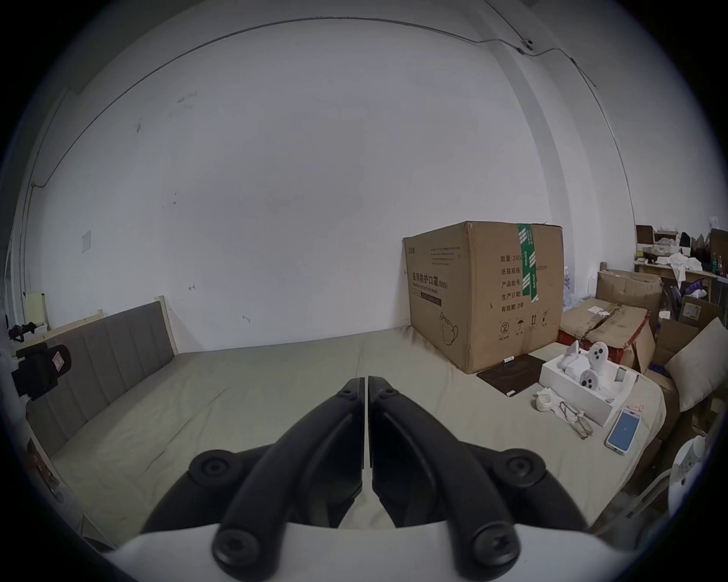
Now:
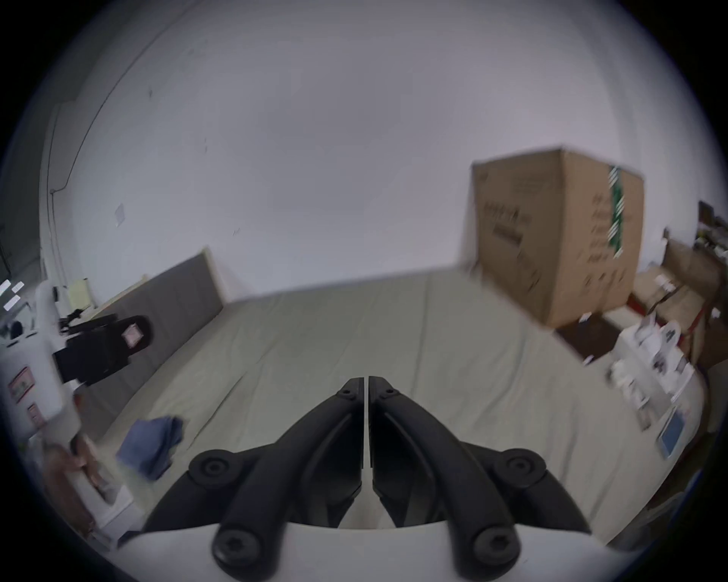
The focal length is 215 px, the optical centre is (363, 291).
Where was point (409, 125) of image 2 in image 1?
[351, 204]
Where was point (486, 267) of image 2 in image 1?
[416, 328]
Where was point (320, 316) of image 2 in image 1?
[263, 372]
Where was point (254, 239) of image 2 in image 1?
[208, 296]
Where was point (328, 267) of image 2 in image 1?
[273, 329]
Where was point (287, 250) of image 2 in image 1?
[237, 310]
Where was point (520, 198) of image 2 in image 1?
[439, 266]
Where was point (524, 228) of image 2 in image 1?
[442, 292]
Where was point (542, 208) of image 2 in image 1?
[455, 273]
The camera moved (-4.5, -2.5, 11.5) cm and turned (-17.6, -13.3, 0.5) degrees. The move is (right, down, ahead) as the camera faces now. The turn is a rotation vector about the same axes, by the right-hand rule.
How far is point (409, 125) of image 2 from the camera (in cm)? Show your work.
Same point in image 1: (351, 204)
Lens distortion: too large to triangulate
Depth by eye ≈ 78.1 cm
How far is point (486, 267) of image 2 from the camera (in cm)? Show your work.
Same point in image 1: (416, 328)
Lens distortion: too large to triangulate
Depth by eye ≈ 91.4 cm
